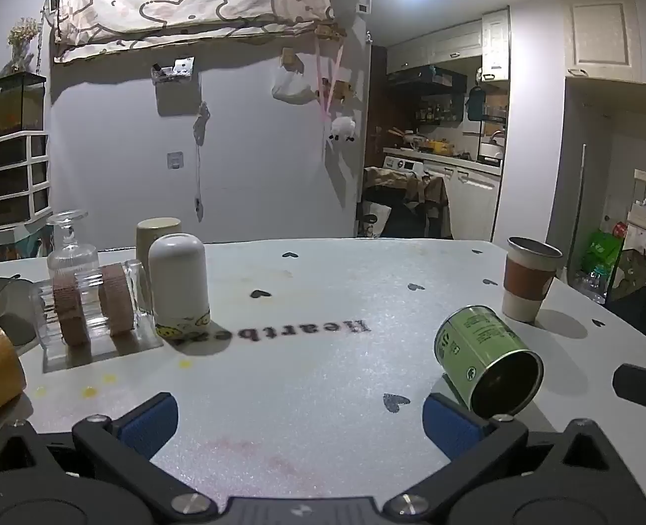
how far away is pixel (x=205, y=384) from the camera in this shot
30.1 centimeters
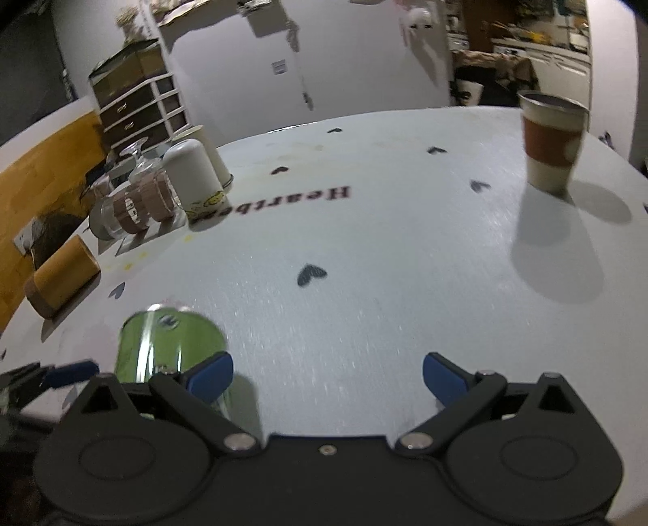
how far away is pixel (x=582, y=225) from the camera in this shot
21.8 centimeters
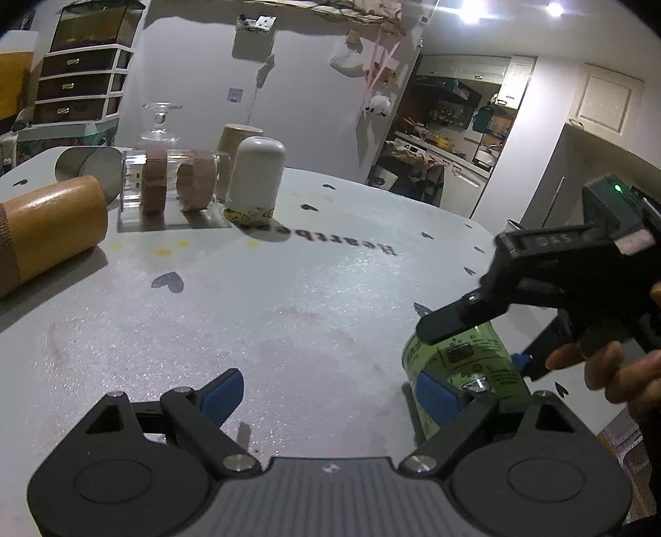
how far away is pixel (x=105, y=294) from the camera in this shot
19.5 centimeters
